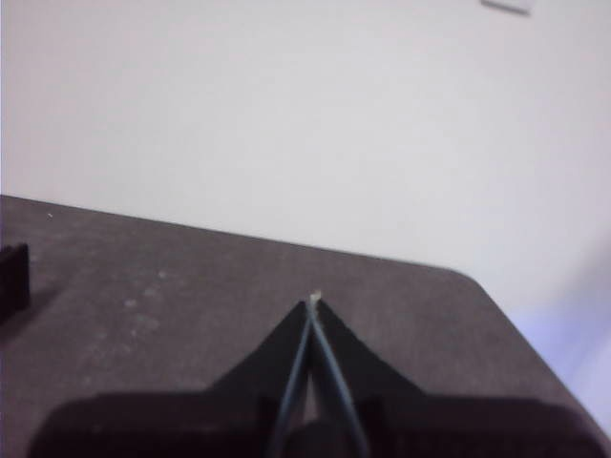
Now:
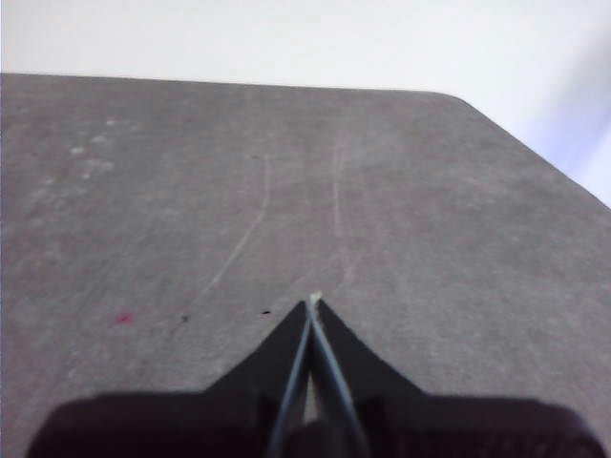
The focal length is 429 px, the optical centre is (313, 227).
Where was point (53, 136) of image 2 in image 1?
[113, 285]
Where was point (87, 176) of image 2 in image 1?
[135, 332]
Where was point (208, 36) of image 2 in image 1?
[258, 202]
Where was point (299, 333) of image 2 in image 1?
on the gripper
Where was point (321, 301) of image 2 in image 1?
on the gripper
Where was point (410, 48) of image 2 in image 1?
[430, 231]
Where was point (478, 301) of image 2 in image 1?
out of view
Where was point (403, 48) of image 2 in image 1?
[423, 230]
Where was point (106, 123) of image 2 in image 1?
[158, 274]
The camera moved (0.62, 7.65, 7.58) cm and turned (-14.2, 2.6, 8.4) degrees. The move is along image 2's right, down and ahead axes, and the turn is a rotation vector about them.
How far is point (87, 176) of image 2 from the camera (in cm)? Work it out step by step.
Match in image 1: (135, 332)
Lens distortion: small
With the camera's turn undone = (135, 332) rotated by (14.2, -2.6, -8.4) degrees = (128, 251)
Disparity in y = 251 - 176 = 75 px
Pixels from centre = 251 - 227 = 24 px
Depth = (focal length · move down - pixels from centre · move ahead) / disparity = (429 · 7.65 - 24 · 7.58) / 75 = (3281.85 - 181.92) / 75 = 3099.93 / 75 = 41.3 cm
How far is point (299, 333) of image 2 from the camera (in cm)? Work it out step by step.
Match in image 1: it moves with the camera, so can't triangulate
Estimated depth ≈ 10.3 cm
